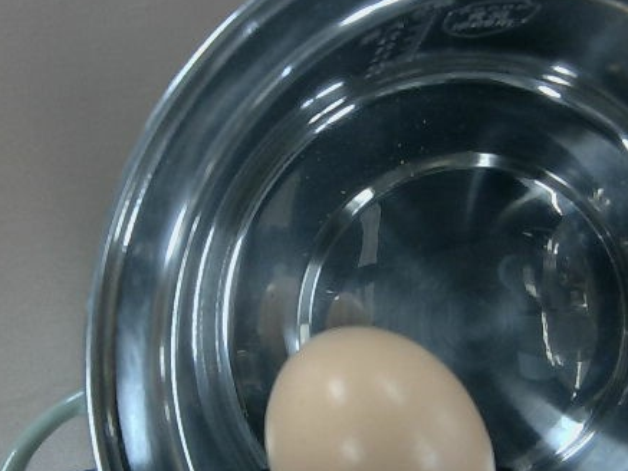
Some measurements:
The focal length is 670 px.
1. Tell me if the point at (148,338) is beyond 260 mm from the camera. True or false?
False.
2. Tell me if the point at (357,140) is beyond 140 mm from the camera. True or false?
True.
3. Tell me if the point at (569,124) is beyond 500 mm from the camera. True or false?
False.
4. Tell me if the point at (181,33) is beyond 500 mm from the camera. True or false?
False.
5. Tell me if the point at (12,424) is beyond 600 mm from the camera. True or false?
False.
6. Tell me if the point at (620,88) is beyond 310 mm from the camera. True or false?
False.
